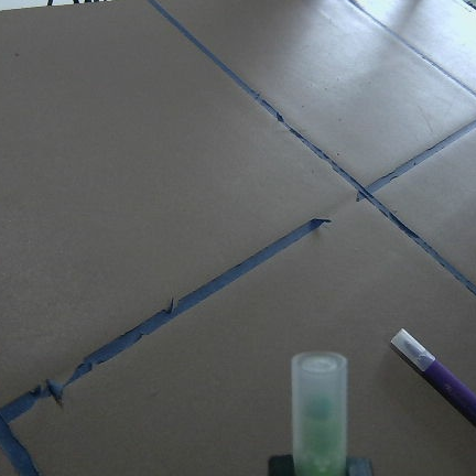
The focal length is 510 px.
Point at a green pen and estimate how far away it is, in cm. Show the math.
Position in the image: (318, 411)
Opposite edges: (291, 413), (347, 413)
Size in the image = 347 - 291 = 56 px
Real size ≈ 1.8 cm
Depth = focal length · real size / size in the image = 510 · 1.8 / 56 = 16.4 cm
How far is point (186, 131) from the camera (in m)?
0.52
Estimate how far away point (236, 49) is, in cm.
67.2
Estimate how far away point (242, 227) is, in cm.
46.1
